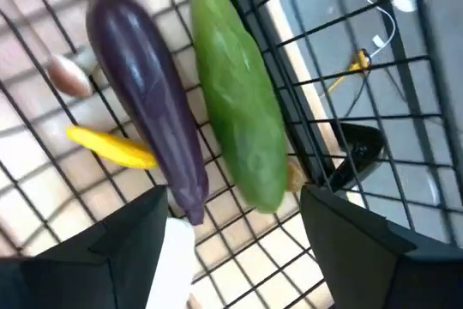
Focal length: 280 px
After rotating this photo by 180 degrees, is the cucumber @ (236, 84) to the right or left of the white mushroom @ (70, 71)? left
If the cucumber's image x-coordinate (increasing rightward) were mistakenly reported using the white mushroom's, would the value be too large or too small? too small
For someone looking through this camera's viewfinder, is the purple eggplant on their right or left? left
If this photo were printed on thin paper and viewed from the front, which side would the purple eggplant be on, left or right? left
